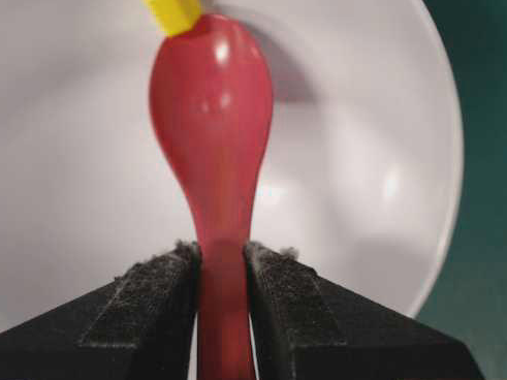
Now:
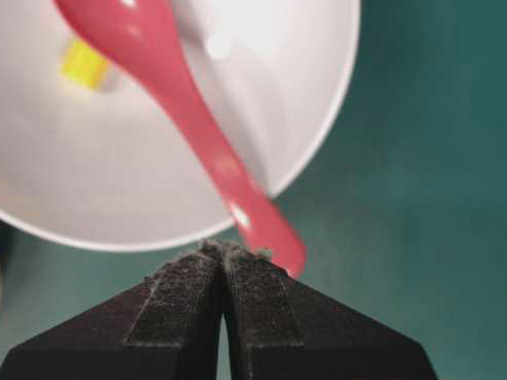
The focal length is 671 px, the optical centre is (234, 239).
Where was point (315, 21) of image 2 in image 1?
[414, 109]
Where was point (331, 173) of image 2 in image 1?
[490, 292]
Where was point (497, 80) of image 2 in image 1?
out of view
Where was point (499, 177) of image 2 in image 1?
out of view
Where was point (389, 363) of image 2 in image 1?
on the gripper
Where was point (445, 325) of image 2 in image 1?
out of view
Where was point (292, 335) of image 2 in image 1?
on the gripper
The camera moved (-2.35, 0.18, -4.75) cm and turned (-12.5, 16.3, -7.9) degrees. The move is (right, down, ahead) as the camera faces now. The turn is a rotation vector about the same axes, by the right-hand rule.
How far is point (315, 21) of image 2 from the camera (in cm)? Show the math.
Same point in image 1: (414, 109)
Lens distortion: small
Without the rotation = (414, 109) rotated by (12.5, -16.3, 7.9) degrees = (251, -30)
Disparity in x = 251 − 315 = -64 px
Pixels from centre = 251 − 234 = 17 px
Depth = (focal length × move right − pixels from centre × move ahead) ÷ disparity = (671 × (-2.35) − 17 × (-4.75)) ÷ (-64) = (-1576.85 − (-80.75)) ÷ (-64) = -1496.1 ÷ (-64) = 23.4 cm
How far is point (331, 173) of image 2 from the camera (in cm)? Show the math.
Same point in image 1: (490, 292)
Lens distortion: small
Without the rotation = (490, 292) rotated by (12.5, -16.3, 7.9) degrees = (289, 166)
Disparity in x = 289 − 331 = -42 px
Pixels from centre = 289 − 234 = 55 px
Depth = (focal length × move right − pixels from centre × move ahead) ÷ disparity = (671 × (-2.35) − 55 × (-4.75)) ÷ (-42) = (-1576.85 − (-261.25)) ÷ (-42) = -1315.6 ÷ (-42) = 31.3 cm
